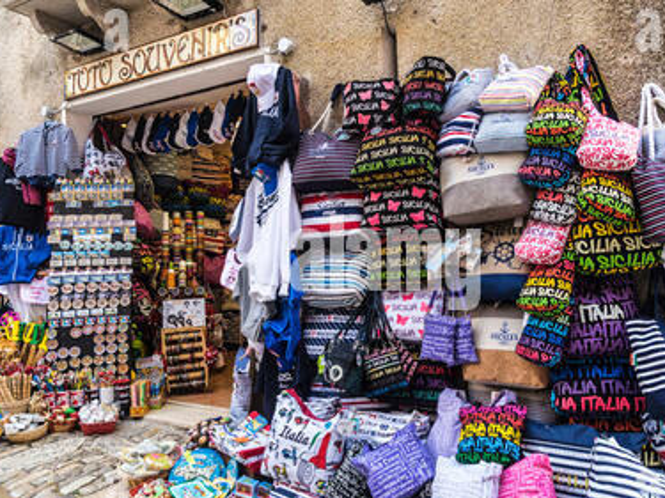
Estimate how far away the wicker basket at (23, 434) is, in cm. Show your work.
Edges: (4, 434), (48, 431)
True size ≈ 39.7 cm
Size in the image = √((48 − 4)² + (434 − 431)²) = 44 px
Focal length ≈ 440 px
Depth = focal length × true size ÷ size in the image = 440 × 39.7 ÷ 44 = 397.0 cm
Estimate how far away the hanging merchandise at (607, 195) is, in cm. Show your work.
Edges: (577, 199), (635, 199)
True size ≈ 28.4 cm
Size in the image = 635 − 577 = 58 px
Depth = focal length × true size ÷ size in the image = 440 × 28.4 ÷ 58 = 215.4 cm
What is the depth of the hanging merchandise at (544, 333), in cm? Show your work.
Edges: (517, 354), (571, 306)
True size ≈ 36.9 cm
Size in the image = √((571 − 517)² + (354 − 306)²) = 72 px
Depth = focal length × true size ÷ size in the image = 440 × 36.9 ÷ 72 = 225.5 cm
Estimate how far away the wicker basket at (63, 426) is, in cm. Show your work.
Edges: (50, 425), (76, 424)
True size ≈ 25.4 cm
Size in the image = √((76 − 50)² + (425 − 424)²) = 26 px
Depth = focal length × true size ÷ size in the image = 440 × 25.4 ÷ 26 = 429.8 cm
